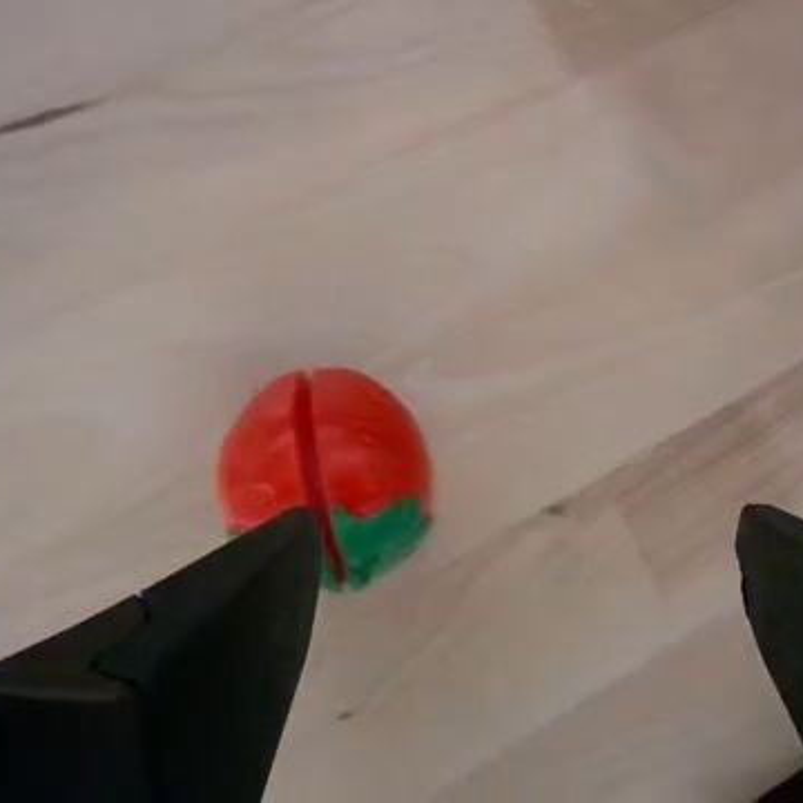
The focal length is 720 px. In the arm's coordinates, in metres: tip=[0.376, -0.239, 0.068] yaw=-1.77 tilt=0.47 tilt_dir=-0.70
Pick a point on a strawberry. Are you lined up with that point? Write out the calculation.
Strawberry: pixel (324, 471)
Going straight down, the gripper lands at: (419, 503)
Offset right in the image ≈ -0.026 m
Offset up in the image ≈ 0.009 m
Image right, in the arm's axes = (cos(yaw), sin(yaw)) = (cos(-1.77), sin(-1.77)) = (-0.198, -0.980)
Image up, in the arm's axes = (-sin(yaw), cos(yaw)) = (0.980, -0.198)
Move = offset right × image right + offset up × image up = -0.026 × (-0.198, -0.980) + 0.009 × (0.980, -0.198) = (0.014, 0.024) m
New position = tip + move = (0.376, -0.239) + (0.014, 0.024) = (0.390, -0.215) m
Distance to move = √(0.014² + 0.024²) = 0.028 m
Lined up (within 0.02 m)? 0.028 ≥ 0.02, so no
